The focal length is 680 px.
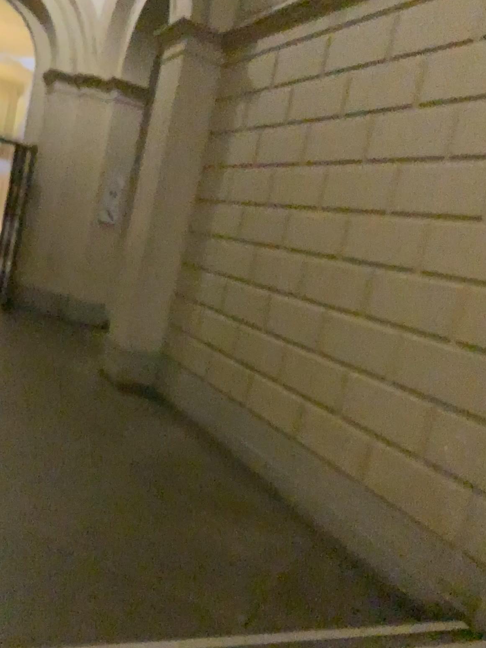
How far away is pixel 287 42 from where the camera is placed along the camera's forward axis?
4.78 meters

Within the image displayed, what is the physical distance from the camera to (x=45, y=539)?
2.85 m

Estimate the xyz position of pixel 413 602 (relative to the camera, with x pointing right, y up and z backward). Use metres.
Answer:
(0.74, -1.21, -2.93)

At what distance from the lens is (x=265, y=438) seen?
4.28m

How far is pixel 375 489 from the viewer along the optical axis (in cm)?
336

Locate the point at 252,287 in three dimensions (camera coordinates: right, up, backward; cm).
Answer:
(7, 25, -472)

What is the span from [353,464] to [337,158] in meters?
1.79

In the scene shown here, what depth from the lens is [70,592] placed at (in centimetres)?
246

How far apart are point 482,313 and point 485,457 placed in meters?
0.61

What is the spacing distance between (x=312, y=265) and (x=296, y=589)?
192 cm

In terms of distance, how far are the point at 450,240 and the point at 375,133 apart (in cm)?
93

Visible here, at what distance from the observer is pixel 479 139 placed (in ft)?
10.2

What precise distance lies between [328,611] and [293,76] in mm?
3411

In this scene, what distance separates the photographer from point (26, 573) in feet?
8.30

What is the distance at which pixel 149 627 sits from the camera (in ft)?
7.65

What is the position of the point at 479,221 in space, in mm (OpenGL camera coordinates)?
(1043, 452, -3038)

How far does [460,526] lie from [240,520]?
120 centimetres

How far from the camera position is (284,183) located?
14.9ft
